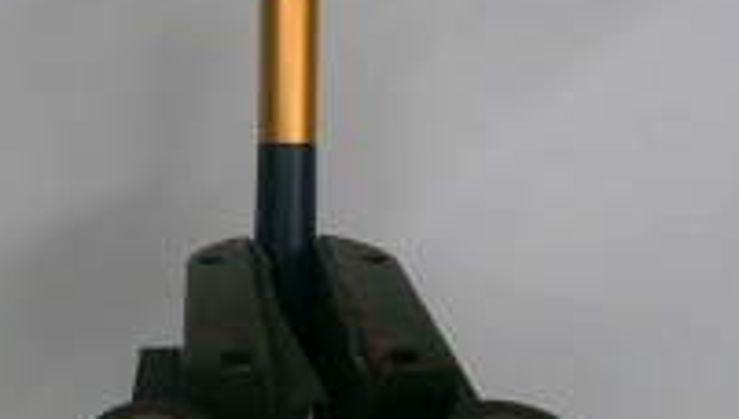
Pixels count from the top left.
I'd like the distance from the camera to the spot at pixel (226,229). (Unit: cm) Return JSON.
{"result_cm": 14}

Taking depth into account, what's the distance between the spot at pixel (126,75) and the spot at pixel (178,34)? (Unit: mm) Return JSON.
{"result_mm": 11}

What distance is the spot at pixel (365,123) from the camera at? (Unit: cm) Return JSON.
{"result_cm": 14}

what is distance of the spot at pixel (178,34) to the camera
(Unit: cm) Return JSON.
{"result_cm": 14}

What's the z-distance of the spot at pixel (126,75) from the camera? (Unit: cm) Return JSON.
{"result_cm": 13}

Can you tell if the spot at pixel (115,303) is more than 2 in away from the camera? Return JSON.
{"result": true}

